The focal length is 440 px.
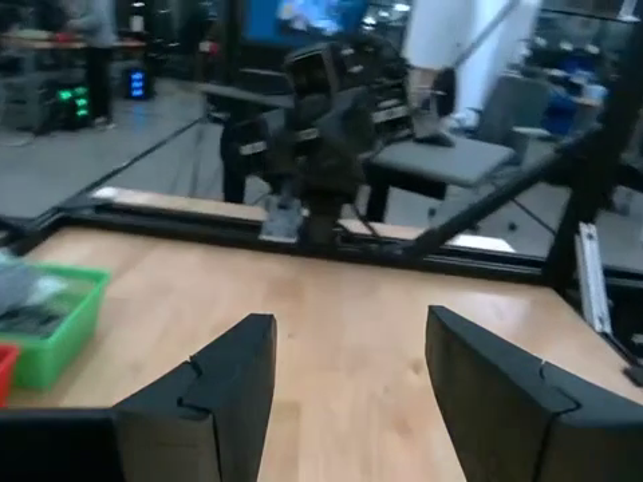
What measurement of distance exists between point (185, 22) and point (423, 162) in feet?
17.144

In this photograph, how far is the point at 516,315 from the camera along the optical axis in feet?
1.840

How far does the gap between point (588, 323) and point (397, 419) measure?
351 millimetres

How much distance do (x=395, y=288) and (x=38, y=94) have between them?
15.090ft

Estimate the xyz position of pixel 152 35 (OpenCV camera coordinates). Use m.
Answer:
(-1.998, -2.422, 5.046)

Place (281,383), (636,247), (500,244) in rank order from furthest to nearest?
1. (636,247)
2. (500,244)
3. (281,383)

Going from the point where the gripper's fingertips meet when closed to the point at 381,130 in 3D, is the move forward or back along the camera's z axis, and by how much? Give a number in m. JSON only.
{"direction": "forward", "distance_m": 0.318}

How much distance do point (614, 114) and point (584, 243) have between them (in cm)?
17.1

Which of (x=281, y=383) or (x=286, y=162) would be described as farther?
(x=286, y=162)

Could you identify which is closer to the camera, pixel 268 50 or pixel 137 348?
pixel 137 348

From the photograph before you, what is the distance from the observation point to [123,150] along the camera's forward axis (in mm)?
3893

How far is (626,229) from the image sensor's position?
11.896 ft

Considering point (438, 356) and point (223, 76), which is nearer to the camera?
point (438, 356)

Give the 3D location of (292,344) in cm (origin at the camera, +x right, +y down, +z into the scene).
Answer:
(-3.0, 10.6, 44.0)

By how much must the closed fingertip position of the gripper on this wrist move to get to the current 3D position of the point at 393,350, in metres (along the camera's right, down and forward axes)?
(0.068, 0.094, 0.347)

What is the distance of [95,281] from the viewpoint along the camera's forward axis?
39.9cm

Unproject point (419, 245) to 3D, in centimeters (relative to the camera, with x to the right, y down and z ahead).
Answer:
(14.2, 0.7, 63.4)

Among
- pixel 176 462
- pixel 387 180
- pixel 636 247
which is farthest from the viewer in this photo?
pixel 636 247

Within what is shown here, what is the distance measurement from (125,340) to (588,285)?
1.887ft

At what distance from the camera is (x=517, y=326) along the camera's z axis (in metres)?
0.537

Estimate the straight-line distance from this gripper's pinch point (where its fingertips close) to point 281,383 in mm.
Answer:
301

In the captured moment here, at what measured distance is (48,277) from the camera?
0.379m

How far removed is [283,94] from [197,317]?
0.853m

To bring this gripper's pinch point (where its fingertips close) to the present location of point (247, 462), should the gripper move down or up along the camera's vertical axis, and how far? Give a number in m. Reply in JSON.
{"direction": "down", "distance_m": 0.020}

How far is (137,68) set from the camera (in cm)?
510.6

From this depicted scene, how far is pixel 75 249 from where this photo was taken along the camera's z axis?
54.6 cm

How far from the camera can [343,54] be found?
469mm
